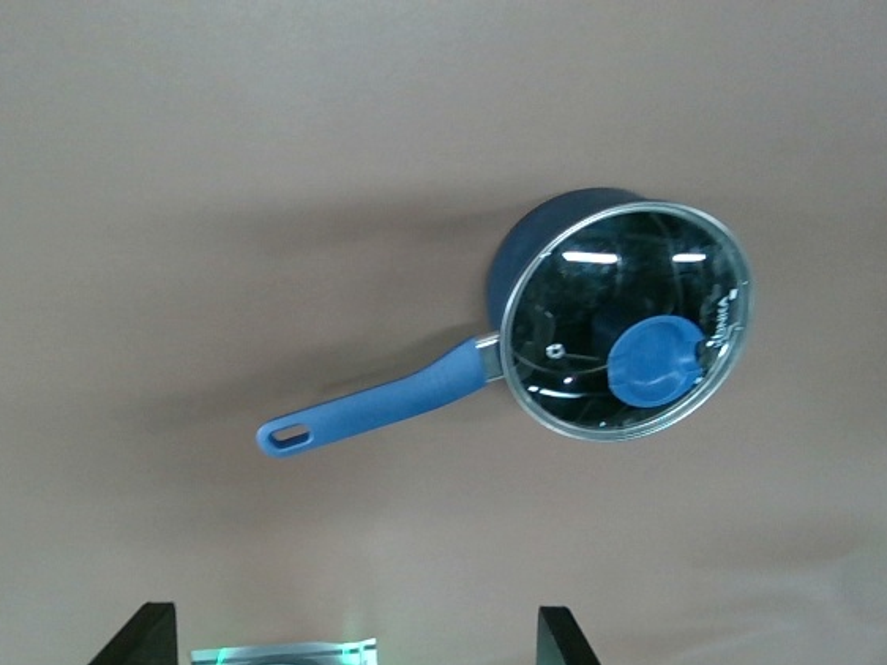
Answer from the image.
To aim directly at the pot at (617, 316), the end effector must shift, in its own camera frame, up.
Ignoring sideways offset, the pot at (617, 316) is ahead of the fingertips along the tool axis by twenty-four centimetres.
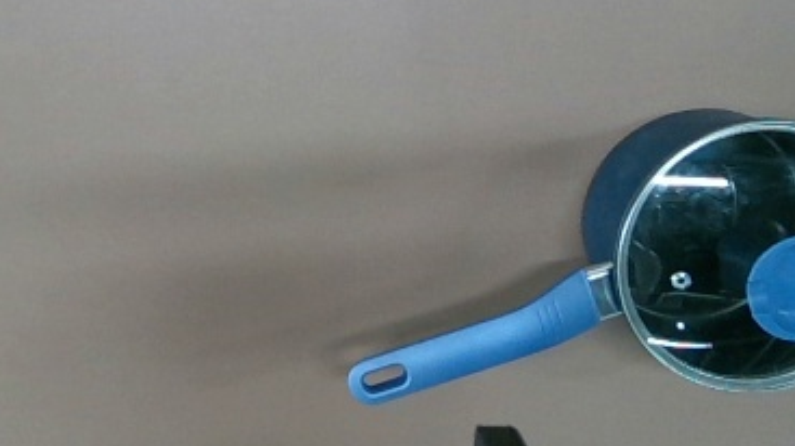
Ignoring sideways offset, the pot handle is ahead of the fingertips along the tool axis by thirty-three centimetres.
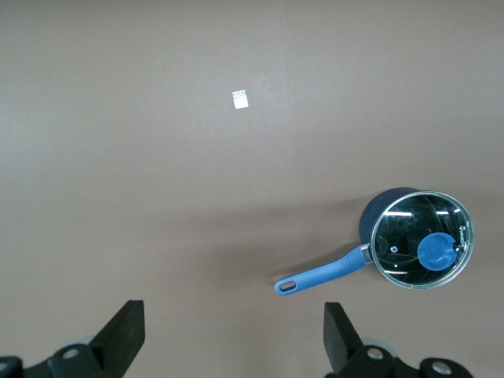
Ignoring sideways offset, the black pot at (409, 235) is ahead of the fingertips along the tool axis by thirty-four centimetres.
